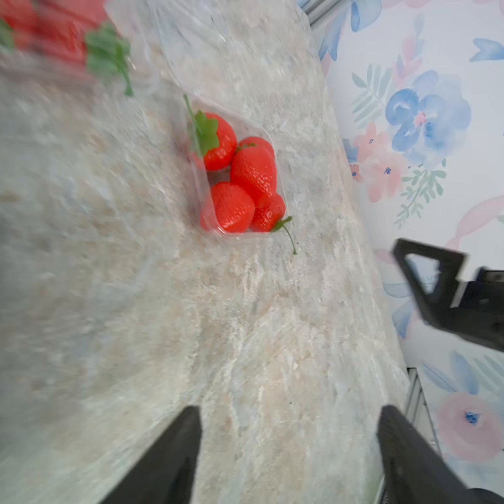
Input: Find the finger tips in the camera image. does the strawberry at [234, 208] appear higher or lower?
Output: higher
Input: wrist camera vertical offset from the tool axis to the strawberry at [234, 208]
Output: up 26 mm
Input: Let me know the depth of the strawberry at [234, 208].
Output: 202 mm
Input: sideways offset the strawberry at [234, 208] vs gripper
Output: left 40 mm
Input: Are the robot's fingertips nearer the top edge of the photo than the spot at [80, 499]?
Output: yes
